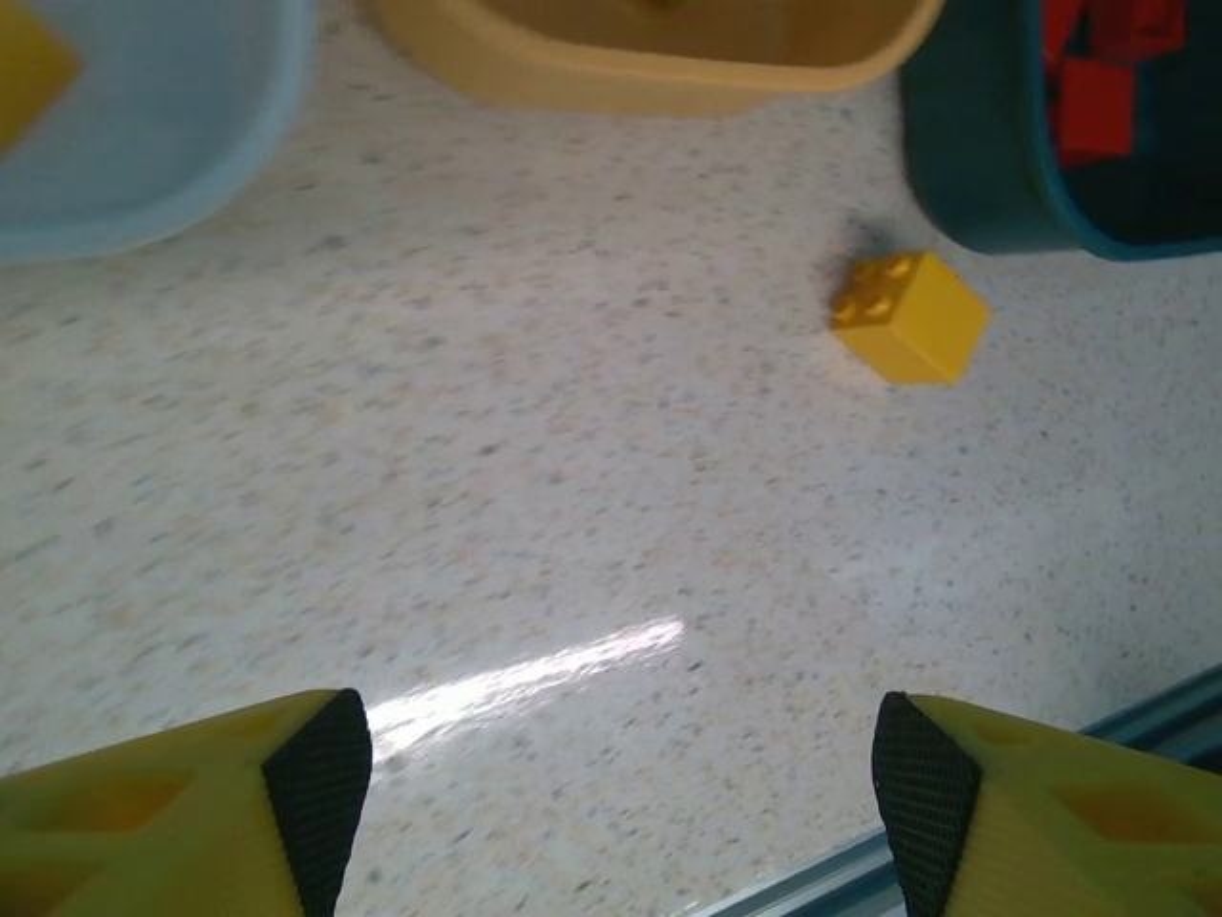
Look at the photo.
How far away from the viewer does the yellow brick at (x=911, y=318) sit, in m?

0.253 meters

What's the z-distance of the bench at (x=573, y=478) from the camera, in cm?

24.4 centimeters

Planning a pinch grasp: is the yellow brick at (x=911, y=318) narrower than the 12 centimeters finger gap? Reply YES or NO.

YES

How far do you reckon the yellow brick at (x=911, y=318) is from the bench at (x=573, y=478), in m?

0.128 meters

